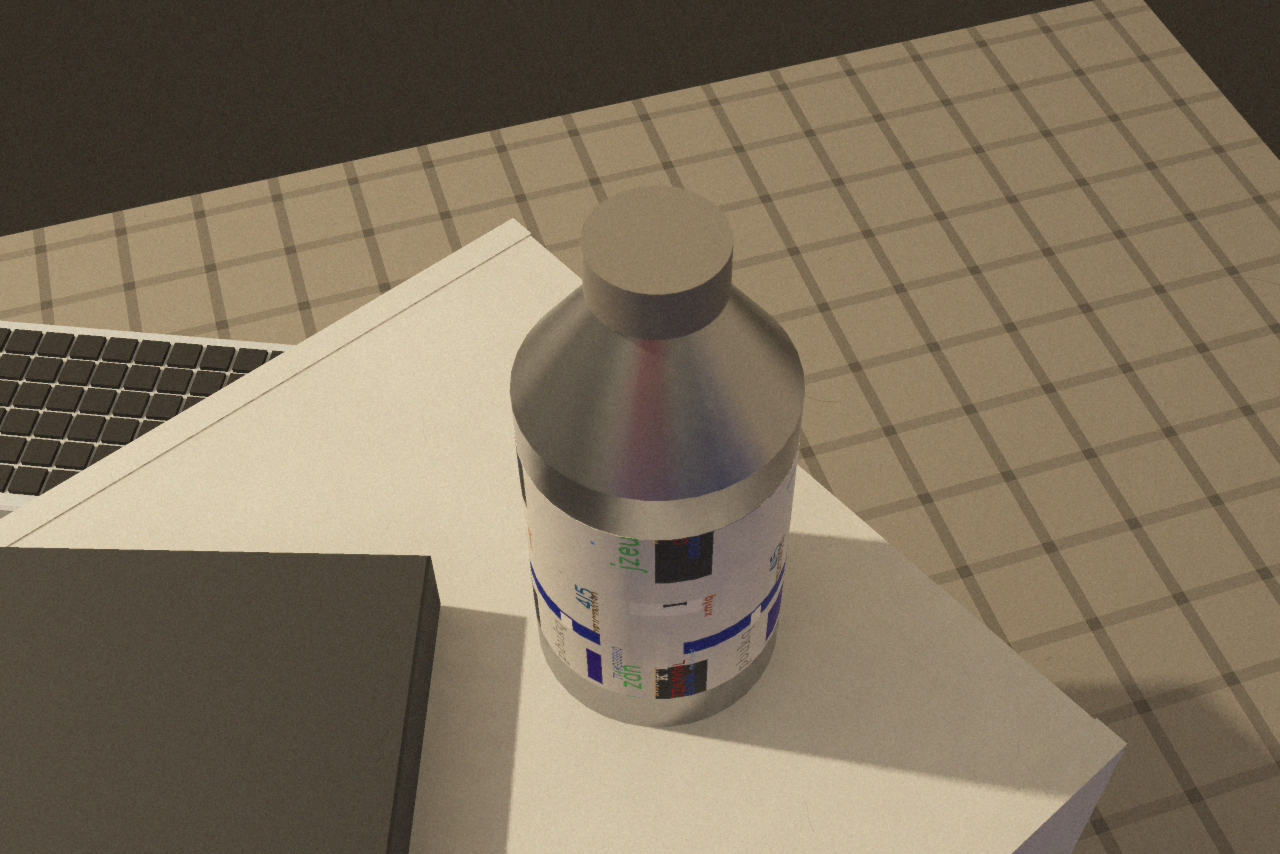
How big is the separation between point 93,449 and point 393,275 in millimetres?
205

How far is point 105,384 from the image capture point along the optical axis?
2.843 ft

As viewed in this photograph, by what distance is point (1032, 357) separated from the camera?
0.89 metres

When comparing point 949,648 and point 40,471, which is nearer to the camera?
point 949,648

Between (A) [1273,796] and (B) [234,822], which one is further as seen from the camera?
(A) [1273,796]

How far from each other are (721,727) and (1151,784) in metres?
0.41

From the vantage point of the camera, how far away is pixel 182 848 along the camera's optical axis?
1.148ft

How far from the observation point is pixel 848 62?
106.0cm

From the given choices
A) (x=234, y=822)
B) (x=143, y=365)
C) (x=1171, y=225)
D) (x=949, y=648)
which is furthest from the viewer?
(x=1171, y=225)

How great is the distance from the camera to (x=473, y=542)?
1.413ft

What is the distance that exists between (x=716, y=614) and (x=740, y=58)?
2095mm

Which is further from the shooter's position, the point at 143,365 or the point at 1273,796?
the point at 143,365

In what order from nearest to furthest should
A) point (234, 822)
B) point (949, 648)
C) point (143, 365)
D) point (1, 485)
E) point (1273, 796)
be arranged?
1. point (234, 822)
2. point (949, 648)
3. point (1273, 796)
4. point (1, 485)
5. point (143, 365)

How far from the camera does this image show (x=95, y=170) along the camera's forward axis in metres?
2.22

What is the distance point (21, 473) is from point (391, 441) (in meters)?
0.46

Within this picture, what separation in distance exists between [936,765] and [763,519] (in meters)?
0.09

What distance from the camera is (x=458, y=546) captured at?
1.410 ft

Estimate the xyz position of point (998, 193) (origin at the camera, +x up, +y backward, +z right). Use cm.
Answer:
(14.7, -97.9, 22.6)

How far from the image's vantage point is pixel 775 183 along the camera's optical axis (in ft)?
3.24

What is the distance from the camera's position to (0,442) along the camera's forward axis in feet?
2.76

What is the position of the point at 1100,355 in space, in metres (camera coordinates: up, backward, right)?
(0.041, -0.895, 0.265)

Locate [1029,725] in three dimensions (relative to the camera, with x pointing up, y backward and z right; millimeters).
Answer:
(-76, -394, 99)

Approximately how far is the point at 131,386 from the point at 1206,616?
0.59 metres
